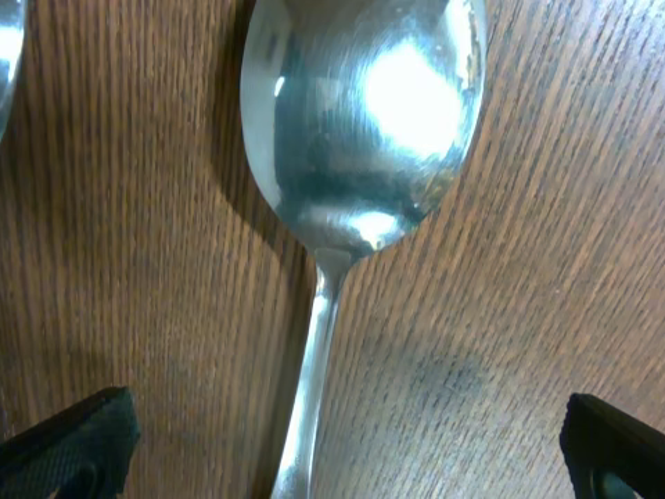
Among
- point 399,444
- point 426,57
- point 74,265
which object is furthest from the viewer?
point 399,444

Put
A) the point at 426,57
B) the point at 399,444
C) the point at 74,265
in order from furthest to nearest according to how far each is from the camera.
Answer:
the point at 399,444
the point at 74,265
the point at 426,57

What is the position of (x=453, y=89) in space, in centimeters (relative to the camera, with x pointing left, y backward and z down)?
(-2.2, -8.0, -2.9)

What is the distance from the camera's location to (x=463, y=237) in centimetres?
10.0

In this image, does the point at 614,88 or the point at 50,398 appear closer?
the point at 614,88

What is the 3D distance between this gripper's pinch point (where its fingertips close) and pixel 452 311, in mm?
36

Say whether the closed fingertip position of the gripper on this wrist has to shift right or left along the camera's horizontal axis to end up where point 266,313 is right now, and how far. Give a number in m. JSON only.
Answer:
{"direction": "left", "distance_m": 0.018}

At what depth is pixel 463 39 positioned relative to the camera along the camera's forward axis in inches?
3.06

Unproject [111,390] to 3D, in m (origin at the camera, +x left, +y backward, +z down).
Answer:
(0.044, -0.090, 0.028)

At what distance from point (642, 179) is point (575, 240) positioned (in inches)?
0.72

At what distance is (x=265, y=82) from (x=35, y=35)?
0.04 m

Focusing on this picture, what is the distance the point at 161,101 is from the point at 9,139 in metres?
0.03

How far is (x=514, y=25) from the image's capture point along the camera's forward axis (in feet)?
0.27

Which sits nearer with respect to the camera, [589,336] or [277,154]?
[277,154]

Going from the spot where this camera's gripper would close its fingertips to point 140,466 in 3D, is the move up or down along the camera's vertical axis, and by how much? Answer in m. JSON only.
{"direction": "down", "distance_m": 0.028}

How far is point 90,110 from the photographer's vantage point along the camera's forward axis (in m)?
0.09

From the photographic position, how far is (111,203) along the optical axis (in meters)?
0.10

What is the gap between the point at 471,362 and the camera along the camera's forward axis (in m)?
0.12

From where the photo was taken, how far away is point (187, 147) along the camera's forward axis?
0.302ft

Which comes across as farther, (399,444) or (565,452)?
(399,444)

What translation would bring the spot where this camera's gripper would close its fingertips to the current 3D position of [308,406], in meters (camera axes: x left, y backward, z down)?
(0.009, -0.025, 0.007)

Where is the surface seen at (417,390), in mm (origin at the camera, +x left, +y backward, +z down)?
(-23, -119, 37)

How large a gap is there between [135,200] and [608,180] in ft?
0.33

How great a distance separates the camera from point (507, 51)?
8.4 centimetres

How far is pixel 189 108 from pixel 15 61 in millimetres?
30

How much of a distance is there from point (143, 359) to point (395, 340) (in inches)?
2.51

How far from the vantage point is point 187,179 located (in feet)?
0.31
